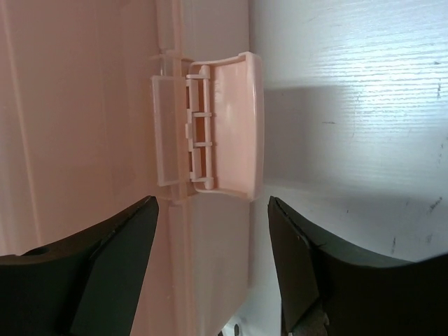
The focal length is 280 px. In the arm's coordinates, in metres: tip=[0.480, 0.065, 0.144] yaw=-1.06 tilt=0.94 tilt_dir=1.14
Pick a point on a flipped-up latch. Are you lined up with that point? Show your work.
Flipped-up latch: pixel (231, 126)
Where the gripper would land, going straight down: (243, 192)
Gap right in the image: about -0.009 m
Gap up in the image: about 0.041 m
Image right, in the arm's axes = (cos(yaw), sin(yaw)) = (cos(-1.06), sin(-1.06)) = (0.489, -0.872)
Image up, in the arm's axes = (-sin(yaw), cos(yaw)) = (0.872, 0.489)
Move = gap right * image right + gap up * image up = -0.009 * (0.489, -0.872) + 0.041 * (0.872, 0.489) = (0.031, 0.028) m
Target = tip + move = (0.480, 0.065) + (0.031, 0.028) = (0.511, 0.093) m
Length of the move = sqrt(0.031^2 + 0.028^2) = 0.042 m
Lined up (within 0.02 m)? 0.042 >= 0.02, so no
